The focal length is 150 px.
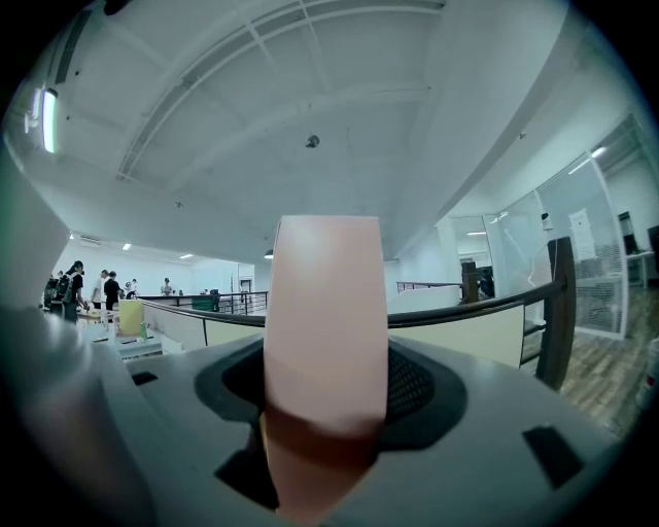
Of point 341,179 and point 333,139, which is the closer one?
point 333,139

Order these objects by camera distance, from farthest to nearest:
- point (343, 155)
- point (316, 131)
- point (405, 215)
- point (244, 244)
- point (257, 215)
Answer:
point (244, 244) → point (257, 215) → point (405, 215) → point (343, 155) → point (316, 131)

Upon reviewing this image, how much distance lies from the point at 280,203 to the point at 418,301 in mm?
3974

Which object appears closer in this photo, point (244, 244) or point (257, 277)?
point (244, 244)

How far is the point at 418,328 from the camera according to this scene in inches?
21.04

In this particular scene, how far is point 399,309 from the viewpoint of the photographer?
6.960ft

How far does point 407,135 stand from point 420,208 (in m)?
1.380

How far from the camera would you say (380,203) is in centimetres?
441.7

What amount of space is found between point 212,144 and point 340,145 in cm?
221.5

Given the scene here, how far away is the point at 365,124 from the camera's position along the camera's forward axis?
1.928 m

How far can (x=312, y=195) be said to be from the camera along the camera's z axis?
151.28 inches

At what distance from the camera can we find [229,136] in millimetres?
1818

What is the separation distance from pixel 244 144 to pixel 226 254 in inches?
164.42

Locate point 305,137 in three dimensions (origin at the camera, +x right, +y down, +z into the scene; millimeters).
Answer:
(-410, -2033, 2143)

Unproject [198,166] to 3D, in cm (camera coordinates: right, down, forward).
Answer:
(-257.5, -185.1, 219.9)

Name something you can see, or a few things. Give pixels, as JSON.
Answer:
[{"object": "folder", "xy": [325, 329]}]

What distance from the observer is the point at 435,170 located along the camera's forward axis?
6.028 feet

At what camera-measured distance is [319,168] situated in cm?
291.9
